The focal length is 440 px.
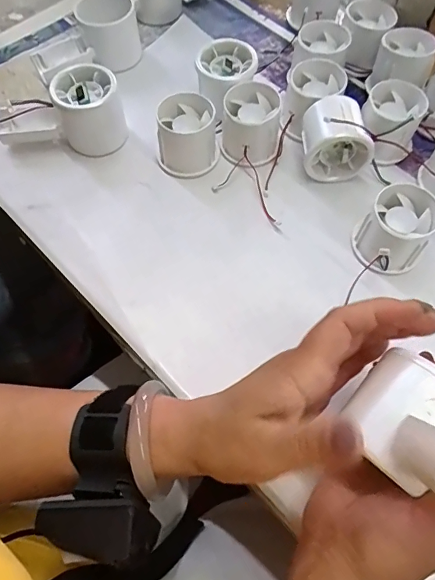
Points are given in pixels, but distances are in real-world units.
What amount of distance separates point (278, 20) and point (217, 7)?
77 mm

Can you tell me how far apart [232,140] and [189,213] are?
0.253 feet

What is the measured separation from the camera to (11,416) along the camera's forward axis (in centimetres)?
27.8

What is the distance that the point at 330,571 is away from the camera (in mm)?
225

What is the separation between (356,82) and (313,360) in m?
0.366

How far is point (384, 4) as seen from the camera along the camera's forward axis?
443 millimetres

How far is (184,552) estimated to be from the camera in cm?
41.1

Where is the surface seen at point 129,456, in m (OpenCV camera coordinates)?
(-0.051, 0.096, 0.252)

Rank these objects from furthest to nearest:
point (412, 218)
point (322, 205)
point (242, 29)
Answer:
point (242, 29), point (322, 205), point (412, 218)

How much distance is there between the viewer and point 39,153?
1.387 ft

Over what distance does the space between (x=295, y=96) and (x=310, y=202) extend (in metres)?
0.101

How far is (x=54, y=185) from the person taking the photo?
409 mm

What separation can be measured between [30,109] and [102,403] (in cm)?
27.9

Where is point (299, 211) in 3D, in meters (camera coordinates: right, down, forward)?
(0.073, -0.070, 0.389)

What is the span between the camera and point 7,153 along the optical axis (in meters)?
0.419

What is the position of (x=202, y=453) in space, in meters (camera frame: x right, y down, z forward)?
(-0.008, 0.085, 0.228)

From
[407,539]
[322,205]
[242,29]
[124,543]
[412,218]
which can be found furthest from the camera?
[242,29]

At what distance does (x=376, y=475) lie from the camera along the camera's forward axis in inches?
9.53

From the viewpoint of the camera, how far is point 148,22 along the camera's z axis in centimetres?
50.2

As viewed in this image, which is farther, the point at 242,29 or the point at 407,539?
the point at 242,29

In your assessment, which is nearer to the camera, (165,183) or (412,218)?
(412,218)

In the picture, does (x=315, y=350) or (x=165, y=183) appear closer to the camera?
(x=315, y=350)

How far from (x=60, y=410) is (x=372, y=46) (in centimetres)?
44.1
